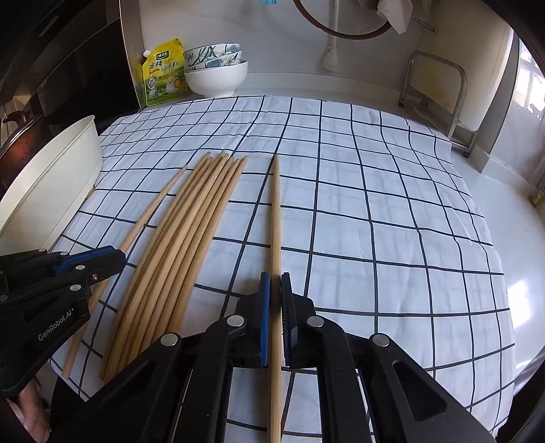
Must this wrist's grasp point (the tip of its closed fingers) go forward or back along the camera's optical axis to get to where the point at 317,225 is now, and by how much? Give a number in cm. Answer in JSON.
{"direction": "forward", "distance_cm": 2.8}

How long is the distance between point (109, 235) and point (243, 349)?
0.174 metres

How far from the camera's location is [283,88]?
414mm

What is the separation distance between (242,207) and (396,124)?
273 millimetres

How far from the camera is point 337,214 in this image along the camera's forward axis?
0.165 metres

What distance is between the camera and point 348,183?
189 mm

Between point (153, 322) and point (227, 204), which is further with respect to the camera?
point (227, 204)

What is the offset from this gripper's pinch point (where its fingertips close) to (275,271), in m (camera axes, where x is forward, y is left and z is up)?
(0.001, 0.000, 0.012)

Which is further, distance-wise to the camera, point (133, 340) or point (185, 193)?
point (185, 193)

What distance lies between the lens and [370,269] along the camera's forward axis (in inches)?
5.28

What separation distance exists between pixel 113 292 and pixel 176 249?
6.5cm

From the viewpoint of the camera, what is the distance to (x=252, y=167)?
203mm

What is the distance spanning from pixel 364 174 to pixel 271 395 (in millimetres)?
207

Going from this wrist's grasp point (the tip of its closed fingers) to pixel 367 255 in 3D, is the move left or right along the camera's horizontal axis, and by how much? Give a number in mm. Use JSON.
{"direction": "right", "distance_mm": 67}

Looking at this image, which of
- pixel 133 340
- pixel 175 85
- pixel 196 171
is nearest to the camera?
pixel 133 340

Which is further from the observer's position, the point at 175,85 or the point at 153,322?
the point at 175,85

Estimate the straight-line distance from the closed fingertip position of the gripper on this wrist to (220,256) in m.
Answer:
0.045

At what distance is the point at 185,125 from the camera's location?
0.281 metres

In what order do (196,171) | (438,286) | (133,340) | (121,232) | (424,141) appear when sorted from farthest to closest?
1. (424,141)
2. (196,171)
3. (121,232)
4. (438,286)
5. (133,340)

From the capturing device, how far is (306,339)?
0.074m

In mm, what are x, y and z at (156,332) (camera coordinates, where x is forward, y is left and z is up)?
(104, 72, -61)

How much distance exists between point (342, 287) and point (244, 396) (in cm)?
9.0

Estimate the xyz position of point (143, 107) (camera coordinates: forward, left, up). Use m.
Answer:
(0.404, 0.347, 0.335)

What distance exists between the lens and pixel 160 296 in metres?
0.119

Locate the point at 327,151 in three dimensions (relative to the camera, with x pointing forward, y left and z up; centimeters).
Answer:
(22.3, -6.2, 9.3)

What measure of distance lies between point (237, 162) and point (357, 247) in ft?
0.466

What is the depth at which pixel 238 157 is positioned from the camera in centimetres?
21.6
